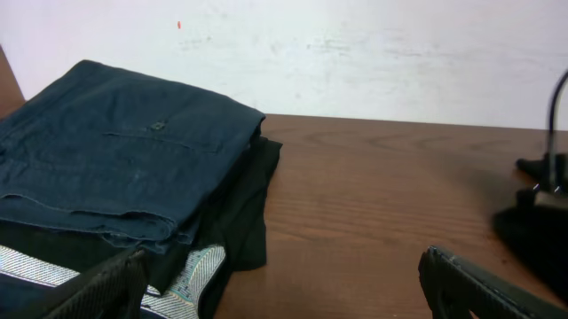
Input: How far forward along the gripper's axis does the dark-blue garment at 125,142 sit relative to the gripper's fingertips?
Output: 18.1 cm.
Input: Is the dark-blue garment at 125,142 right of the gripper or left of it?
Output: Left.
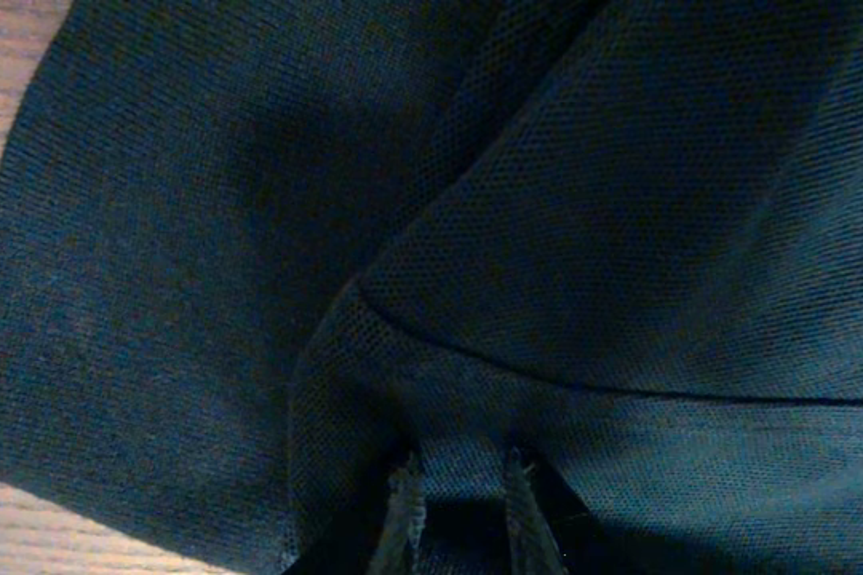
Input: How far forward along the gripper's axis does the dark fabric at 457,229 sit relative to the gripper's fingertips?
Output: 1.2 cm.
